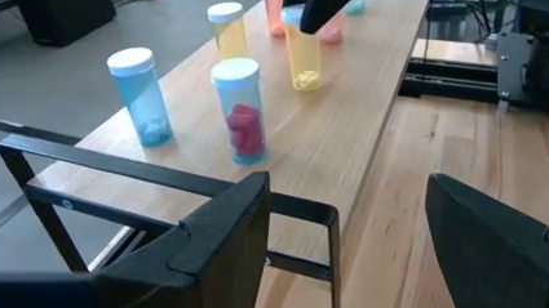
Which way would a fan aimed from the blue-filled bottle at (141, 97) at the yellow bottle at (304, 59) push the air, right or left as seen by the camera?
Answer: right
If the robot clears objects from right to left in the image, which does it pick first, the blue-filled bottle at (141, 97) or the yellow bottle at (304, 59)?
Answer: the yellow bottle
